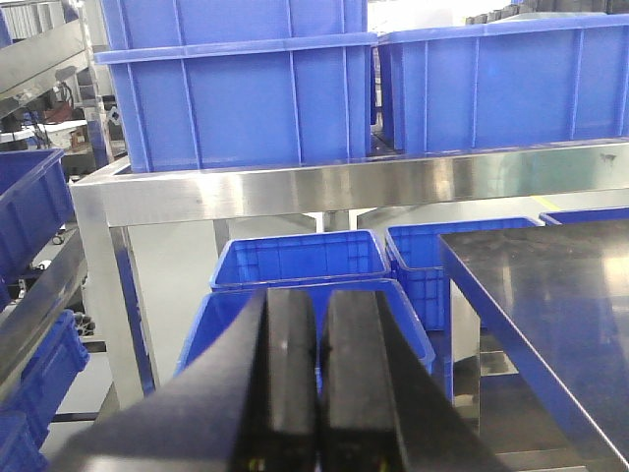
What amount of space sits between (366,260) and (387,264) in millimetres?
236

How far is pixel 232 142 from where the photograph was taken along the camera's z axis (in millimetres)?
637

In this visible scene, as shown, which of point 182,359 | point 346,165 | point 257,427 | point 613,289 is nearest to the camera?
point 257,427

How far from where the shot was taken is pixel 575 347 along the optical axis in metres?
0.380

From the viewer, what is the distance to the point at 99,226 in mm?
592

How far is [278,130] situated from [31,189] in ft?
2.235

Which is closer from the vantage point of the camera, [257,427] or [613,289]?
[257,427]

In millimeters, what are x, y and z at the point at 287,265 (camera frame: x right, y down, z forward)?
(-46, 152, 1400)

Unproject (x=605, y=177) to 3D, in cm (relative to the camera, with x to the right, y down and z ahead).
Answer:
(37.9, -4.5, 61.3)

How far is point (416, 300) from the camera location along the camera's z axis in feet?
4.050

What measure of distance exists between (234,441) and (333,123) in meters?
0.589

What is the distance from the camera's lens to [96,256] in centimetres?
60.4

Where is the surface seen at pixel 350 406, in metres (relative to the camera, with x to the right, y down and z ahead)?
(0.007, 0.031, 0.078)

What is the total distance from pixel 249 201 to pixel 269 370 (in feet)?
1.684

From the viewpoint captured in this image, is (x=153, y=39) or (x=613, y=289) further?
(x=153, y=39)

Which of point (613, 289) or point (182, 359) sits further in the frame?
point (182, 359)

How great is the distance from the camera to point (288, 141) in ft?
2.088

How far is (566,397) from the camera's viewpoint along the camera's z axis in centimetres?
33.0

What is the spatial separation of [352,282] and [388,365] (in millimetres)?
1021

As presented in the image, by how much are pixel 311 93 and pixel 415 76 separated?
0.138 m

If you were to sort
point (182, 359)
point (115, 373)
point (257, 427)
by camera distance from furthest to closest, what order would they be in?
1. point (182, 359)
2. point (115, 373)
3. point (257, 427)

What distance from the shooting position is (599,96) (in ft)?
2.153

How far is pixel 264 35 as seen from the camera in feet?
1.965
